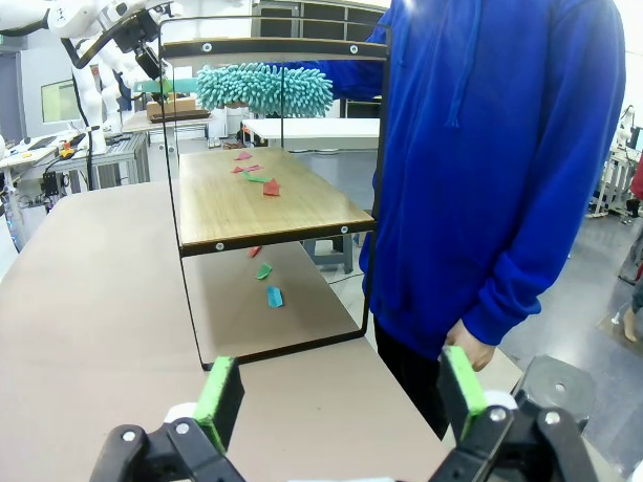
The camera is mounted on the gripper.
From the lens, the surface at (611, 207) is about 360.6 cm away.
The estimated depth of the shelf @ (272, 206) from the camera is 42.8 cm.
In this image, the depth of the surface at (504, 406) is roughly 9.3 cm.
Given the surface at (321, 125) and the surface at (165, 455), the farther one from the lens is the surface at (321, 125).
